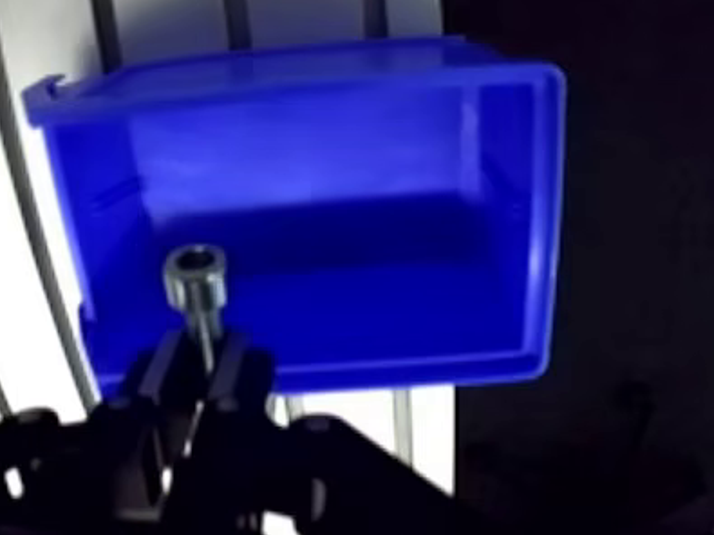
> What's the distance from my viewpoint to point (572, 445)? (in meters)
1.508
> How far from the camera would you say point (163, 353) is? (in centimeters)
15.4
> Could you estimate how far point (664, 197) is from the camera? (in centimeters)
124.8
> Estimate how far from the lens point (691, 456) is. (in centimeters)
158.3
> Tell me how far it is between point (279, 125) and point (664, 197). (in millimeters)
1174
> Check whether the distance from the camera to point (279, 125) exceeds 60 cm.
no
